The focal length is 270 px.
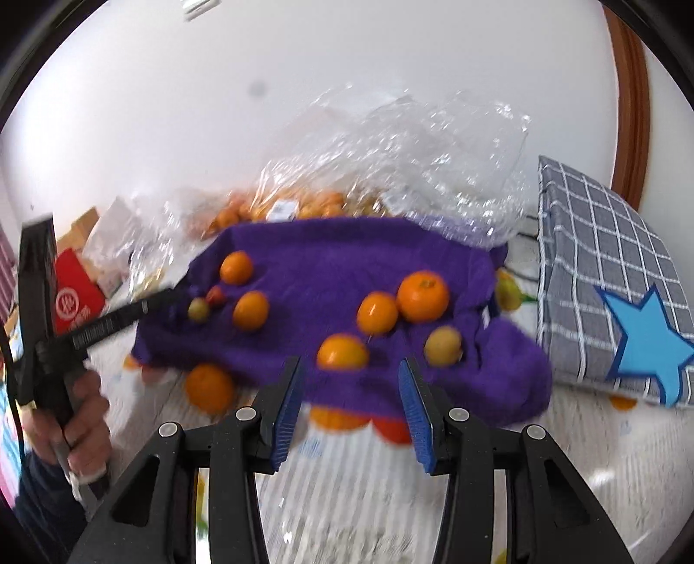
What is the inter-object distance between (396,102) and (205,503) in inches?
21.10

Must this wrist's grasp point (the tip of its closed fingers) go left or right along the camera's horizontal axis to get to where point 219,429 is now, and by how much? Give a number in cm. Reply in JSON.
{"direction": "left", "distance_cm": 4.1}

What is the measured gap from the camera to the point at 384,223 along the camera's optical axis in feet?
0.979

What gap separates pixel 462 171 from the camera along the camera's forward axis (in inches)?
10.70

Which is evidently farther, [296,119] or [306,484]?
[296,119]

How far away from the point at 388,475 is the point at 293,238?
286mm

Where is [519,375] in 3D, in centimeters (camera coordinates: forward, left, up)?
(13.1, -9.9, -4.7)

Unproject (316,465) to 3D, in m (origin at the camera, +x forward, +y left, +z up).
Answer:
(0.148, 0.023, -0.111)

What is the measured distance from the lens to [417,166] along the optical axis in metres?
0.306

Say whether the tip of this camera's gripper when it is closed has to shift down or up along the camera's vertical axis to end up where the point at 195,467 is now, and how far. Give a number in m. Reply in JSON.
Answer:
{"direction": "down", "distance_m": 0.017}

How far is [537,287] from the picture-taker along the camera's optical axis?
236 mm

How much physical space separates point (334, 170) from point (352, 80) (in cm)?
16.9

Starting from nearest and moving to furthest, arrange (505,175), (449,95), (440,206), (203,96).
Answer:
(505,175) → (440,206) → (449,95) → (203,96)

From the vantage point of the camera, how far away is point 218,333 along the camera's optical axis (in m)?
0.241

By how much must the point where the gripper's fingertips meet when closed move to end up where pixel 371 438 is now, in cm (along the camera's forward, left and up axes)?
(2.9, -1.2, -5.8)

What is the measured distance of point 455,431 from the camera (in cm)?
6.9

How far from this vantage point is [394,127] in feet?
1.008

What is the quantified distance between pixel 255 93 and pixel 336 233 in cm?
33.7

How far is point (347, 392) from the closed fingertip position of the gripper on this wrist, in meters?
0.042

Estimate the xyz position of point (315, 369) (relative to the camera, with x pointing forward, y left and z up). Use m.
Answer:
(0.162, 0.023, -0.046)

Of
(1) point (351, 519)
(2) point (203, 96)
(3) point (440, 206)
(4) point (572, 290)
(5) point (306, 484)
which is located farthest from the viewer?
(2) point (203, 96)

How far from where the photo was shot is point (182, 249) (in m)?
0.368

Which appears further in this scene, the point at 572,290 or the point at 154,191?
the point at 154,191

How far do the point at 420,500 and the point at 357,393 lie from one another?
0.267 feet

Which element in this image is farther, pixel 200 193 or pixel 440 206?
pixel 200 193

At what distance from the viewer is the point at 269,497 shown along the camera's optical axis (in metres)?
0.130

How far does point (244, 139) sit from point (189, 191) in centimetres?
15.2
